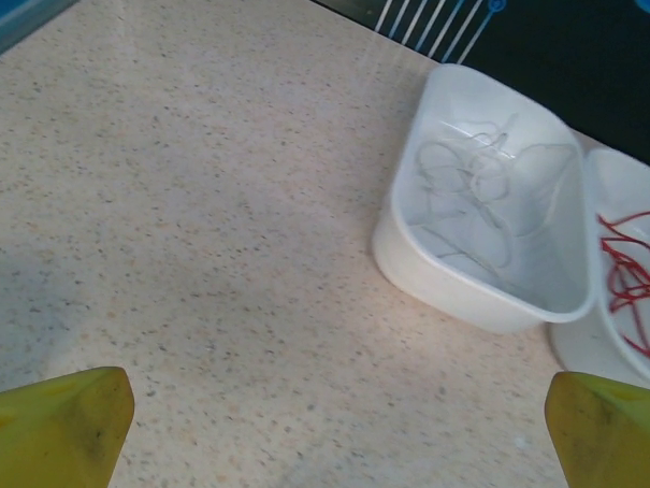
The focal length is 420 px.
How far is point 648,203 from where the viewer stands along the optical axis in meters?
0.429

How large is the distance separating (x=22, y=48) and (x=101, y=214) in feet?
0.555

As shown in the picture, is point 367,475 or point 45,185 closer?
point 367,475

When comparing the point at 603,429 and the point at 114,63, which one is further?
the point at 114,63

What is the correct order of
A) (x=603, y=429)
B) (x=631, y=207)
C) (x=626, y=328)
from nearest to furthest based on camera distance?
(x=603, y=429)
(x=626, y=328)
(x=631, y=207)

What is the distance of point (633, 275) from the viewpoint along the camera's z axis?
16.15 inches

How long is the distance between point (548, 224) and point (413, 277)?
6.65 inches

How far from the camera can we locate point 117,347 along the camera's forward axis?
0.782ft

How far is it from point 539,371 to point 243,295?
234 mm

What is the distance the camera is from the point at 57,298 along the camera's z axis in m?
0.242

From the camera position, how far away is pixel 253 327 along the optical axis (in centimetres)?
26.9

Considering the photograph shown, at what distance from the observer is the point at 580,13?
1.457 ft

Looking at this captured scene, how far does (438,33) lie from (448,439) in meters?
0.446

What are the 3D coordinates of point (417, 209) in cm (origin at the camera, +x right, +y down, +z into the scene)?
(8.1, -3.1, 36.7)

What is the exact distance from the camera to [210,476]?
0.220 m

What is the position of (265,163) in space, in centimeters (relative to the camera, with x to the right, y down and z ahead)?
(-4.8, -6.6, 34.4)

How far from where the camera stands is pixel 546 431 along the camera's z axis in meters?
0.294
